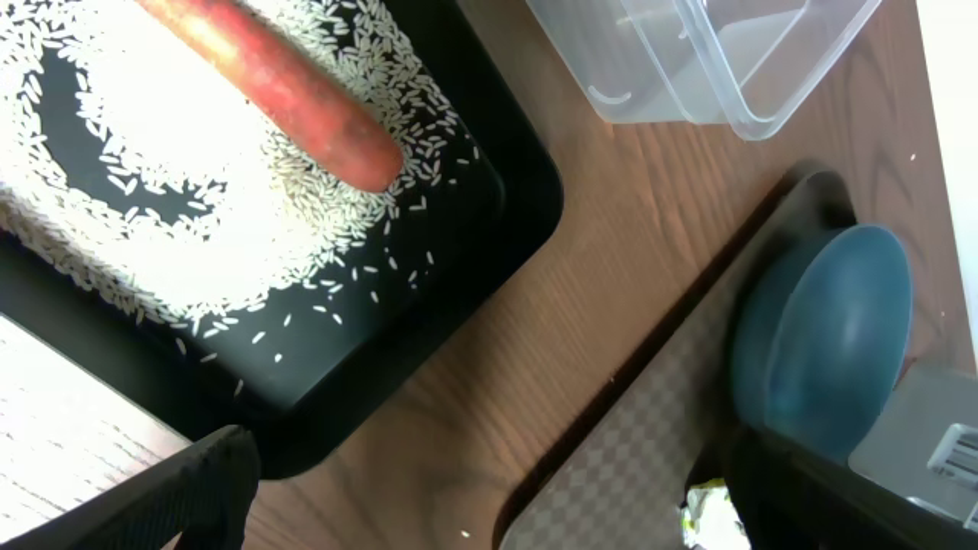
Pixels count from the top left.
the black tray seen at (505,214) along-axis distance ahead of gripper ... 18 cm
